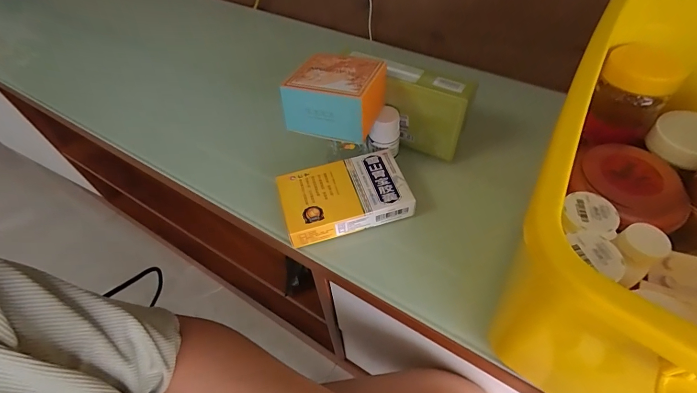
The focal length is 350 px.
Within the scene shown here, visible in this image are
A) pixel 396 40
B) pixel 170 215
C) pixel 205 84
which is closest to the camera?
pixel 396 40

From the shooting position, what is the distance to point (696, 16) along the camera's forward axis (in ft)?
0.951

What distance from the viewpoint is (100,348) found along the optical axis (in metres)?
0.233

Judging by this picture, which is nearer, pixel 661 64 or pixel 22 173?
pixel 661 64

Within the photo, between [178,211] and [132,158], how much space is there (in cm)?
20.8

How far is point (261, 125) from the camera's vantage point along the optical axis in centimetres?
149.9

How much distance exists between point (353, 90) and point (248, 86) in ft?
3.349

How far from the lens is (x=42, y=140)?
83.5 cm

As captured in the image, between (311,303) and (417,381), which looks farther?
(311,303)

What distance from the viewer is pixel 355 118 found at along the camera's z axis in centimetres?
33.4

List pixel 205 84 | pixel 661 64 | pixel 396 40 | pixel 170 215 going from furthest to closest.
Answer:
pixel 205 84 > pixel 170 215 > pixel 396 40 > pixel 661 64

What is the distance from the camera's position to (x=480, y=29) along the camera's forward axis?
51.1 centimetres

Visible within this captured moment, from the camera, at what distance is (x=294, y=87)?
342mm

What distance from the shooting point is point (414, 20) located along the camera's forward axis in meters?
0.562

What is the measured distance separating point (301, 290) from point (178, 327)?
25.0 centimetres

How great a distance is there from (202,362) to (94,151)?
2.266 feet

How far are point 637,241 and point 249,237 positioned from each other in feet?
1.756

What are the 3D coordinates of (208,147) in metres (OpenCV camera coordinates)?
(-0.630, -0.221, 1.580)

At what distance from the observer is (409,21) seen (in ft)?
1.866

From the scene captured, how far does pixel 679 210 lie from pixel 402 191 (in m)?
0.229

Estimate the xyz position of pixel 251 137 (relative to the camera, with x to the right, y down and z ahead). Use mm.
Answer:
(-440, -265, 1587)

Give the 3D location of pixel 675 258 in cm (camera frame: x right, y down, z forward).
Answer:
(28.6, 5.4, 30.8)

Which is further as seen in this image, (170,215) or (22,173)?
(22,173)
